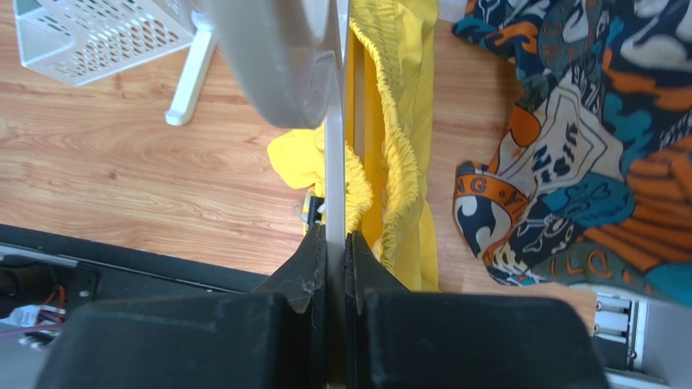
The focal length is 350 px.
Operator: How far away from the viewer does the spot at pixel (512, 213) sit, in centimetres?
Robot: 42.7 centimetres.
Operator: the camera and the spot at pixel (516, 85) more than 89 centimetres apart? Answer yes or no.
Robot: No.
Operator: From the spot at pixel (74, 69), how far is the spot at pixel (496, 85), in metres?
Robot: 0.673 metres.
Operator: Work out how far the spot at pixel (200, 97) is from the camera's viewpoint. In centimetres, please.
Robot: 57.8 centimetres.
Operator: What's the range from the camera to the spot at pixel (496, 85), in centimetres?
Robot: 48.8 centimetres.
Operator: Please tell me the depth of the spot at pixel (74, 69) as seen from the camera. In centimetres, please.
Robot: 57.7 centimetres.
